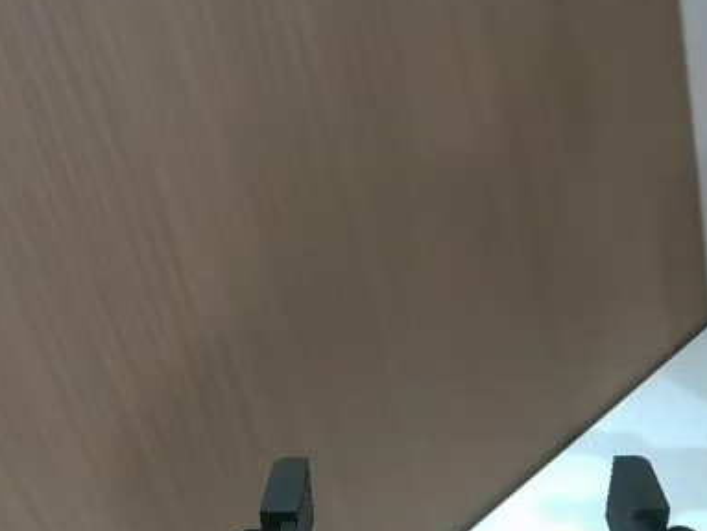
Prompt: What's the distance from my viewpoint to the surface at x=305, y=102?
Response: 433 millimeters

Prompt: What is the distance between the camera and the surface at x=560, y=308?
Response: 596 millimeters

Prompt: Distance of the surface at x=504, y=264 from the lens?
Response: 550 millimeters

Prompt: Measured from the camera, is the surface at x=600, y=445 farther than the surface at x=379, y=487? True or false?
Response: true

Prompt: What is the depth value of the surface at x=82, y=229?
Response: 359 millimeters

